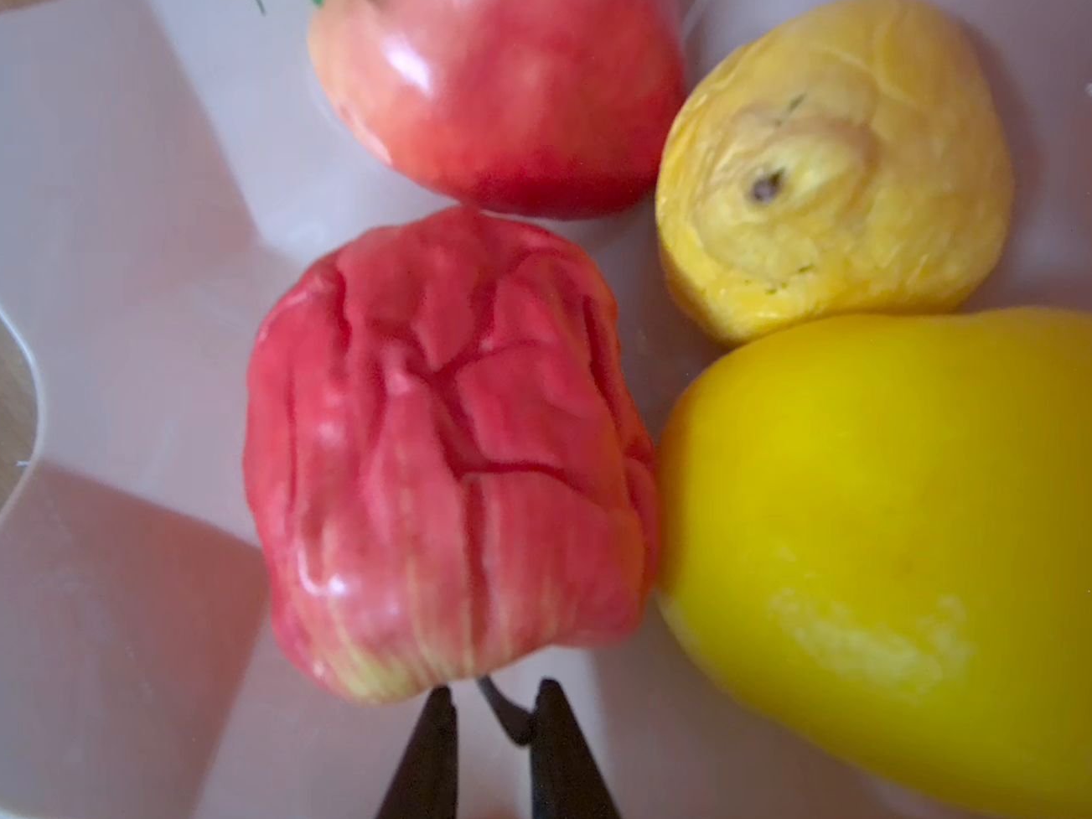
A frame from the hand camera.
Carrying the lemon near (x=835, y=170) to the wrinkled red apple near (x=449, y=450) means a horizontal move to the left in the frame.
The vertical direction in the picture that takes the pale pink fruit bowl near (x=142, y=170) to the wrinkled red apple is down.
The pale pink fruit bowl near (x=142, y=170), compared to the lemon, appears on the left side in the image.
